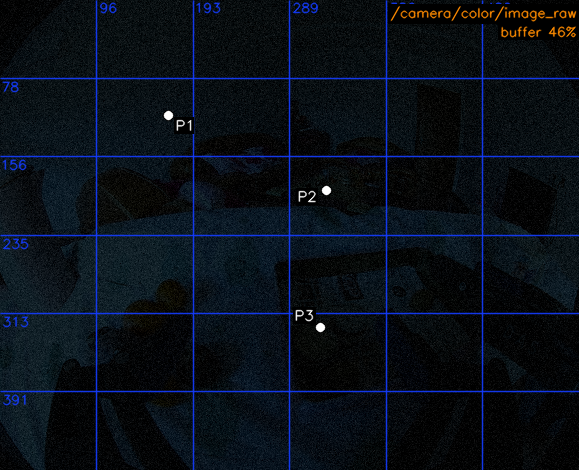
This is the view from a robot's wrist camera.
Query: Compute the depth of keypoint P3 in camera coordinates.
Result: Approximately 0.17 meters.
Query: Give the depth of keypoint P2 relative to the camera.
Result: Somewhere near 1.68 meters.
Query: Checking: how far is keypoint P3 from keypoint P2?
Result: approx 1.63 meters
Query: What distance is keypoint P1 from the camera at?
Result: Approximately 1.99 meters.
